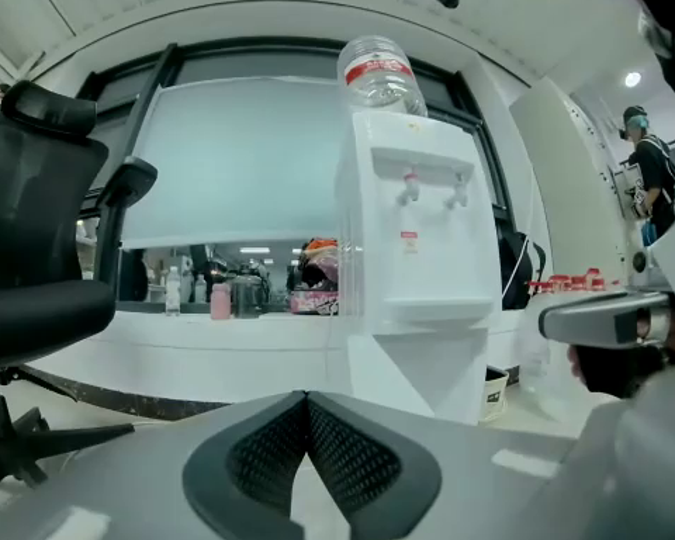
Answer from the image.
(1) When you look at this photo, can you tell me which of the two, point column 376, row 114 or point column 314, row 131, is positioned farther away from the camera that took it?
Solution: point column 314, row 131
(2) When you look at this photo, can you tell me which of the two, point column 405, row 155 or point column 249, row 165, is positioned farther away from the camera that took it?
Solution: point column 249, row 165
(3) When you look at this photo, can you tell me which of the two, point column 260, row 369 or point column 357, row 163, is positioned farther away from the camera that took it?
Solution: point column 260, row 369
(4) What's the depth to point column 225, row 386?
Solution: 57 centimeters
